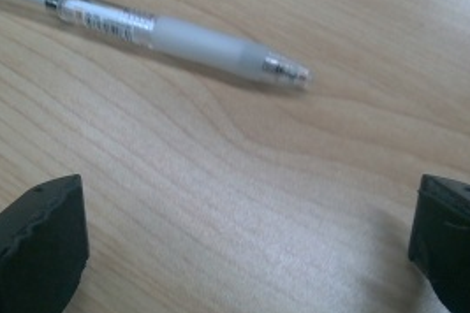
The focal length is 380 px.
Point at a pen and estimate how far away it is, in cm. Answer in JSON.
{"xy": [124, 21], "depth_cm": 13.1}
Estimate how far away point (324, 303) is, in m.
0.10
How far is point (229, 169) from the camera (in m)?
0.12
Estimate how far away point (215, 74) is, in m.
0.13
